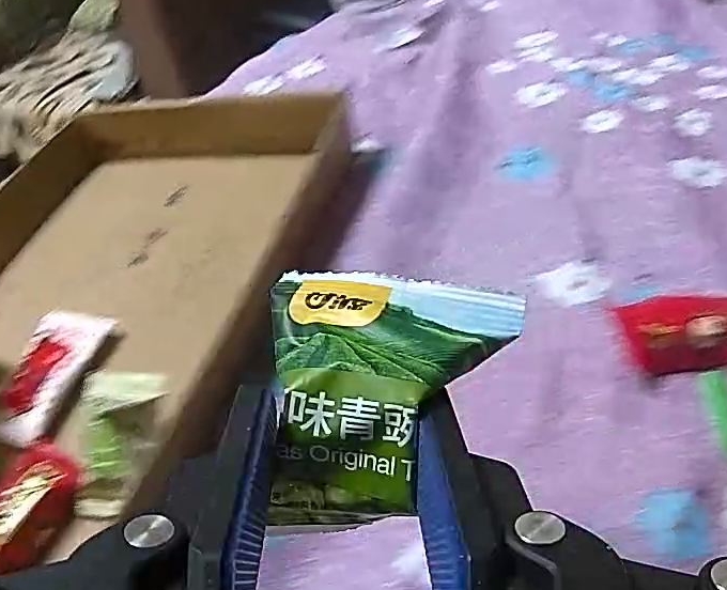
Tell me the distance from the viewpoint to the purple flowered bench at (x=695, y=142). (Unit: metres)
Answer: 0.290 metres
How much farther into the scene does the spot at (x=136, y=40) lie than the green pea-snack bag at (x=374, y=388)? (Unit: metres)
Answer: 1.250 metres
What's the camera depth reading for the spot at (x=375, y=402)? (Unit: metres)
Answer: 0.116 metres
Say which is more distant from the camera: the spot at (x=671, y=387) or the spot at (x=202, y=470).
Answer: the spot at (x=671, y=387)
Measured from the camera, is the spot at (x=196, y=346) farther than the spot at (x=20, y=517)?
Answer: yes
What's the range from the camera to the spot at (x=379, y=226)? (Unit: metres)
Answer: 0.294 metres
